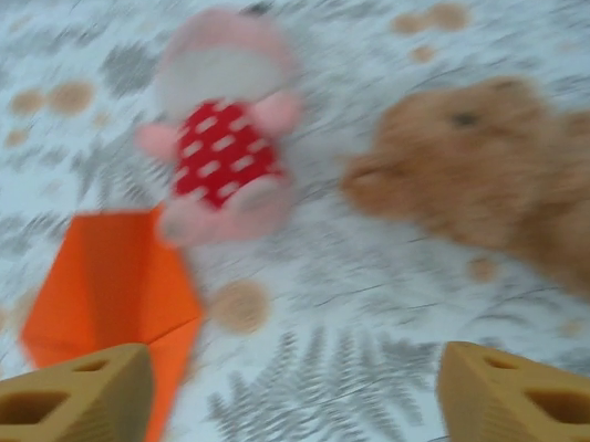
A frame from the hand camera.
Question: What distance is there between the plane near (110,287) and the brown teddy bear near (514,198)? A rough figure will do.
Answer: 27 cm or so.

Question: How far away from the viewer does the plane near (110,287) sit? A rough figure will do.
Answer: Somewhere near 30 cm.

Question: the depth at the pink spotted plush toy near (227,137)? A rough figure will do.
Answer: Around 29 cm.

Question: So how far away from us is the spot at (514,124) in this picture? A rough figure will do.
Answer: 26 cm or so.

Question: How far into the scene is the spot at (369,20), counting from the camera? A rough figure will do.
Answer: I'd estimate 41 cm.

